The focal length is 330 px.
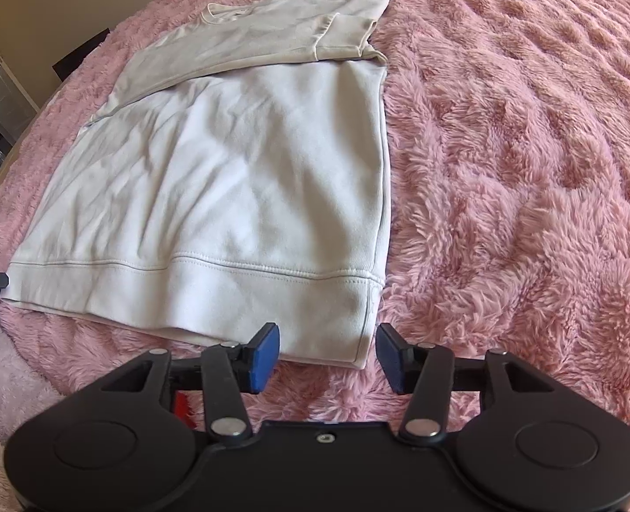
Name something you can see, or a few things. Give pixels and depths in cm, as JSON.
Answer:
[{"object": "pink blanket", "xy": [522, 170], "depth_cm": 19.6}]

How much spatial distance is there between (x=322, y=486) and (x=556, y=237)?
0.191 meters

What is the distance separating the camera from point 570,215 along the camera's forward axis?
0.165m

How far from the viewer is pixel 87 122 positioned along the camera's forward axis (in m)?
0.427

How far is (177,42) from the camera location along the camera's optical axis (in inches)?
18.25

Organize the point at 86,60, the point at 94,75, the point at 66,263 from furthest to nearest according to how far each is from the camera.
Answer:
the point at 86,60, the point at 94,75, the point at 66,263

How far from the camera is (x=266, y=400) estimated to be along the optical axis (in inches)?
7.23

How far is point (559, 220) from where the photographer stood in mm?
165

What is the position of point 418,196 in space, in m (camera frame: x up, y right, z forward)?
(0.039, 0.067, 0.205)

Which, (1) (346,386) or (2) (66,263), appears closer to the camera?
(1) (346,386)

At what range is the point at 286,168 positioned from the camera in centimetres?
24.0

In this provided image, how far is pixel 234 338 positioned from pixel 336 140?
161 millimetres

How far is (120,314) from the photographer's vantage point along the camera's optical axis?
0.722ft

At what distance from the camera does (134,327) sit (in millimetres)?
216

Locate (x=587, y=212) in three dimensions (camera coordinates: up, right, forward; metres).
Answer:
(0.029, 0.181, 0.161)

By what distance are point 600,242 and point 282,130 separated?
10.04 inches

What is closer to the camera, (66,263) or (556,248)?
(556,248)

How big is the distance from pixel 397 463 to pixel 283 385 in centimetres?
14.7
